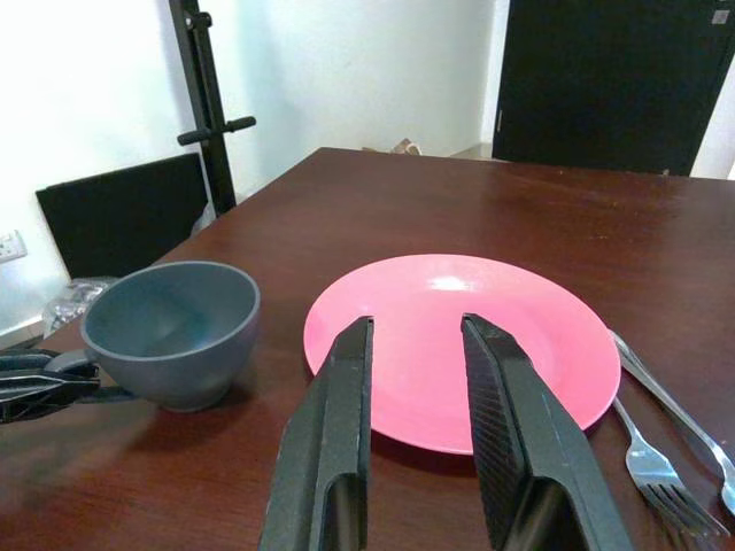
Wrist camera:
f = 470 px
Work out how far the spot at (23,488) is from the camera's viewpoint. Answer in m. Answer in a sentence.
=> The depth of the spot at (23,488) is 0.249 metres.
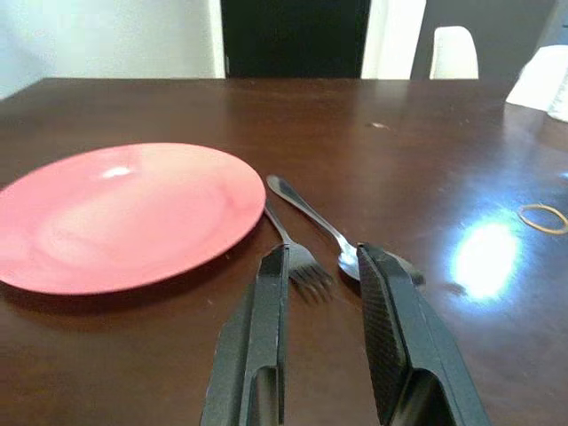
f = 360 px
Work out how far the fork at (296,253) is from the camera's viewpoint. Answer in m. Answer in a sentence.
=> The depth of the fork at (296,253) is 0.273 metres.
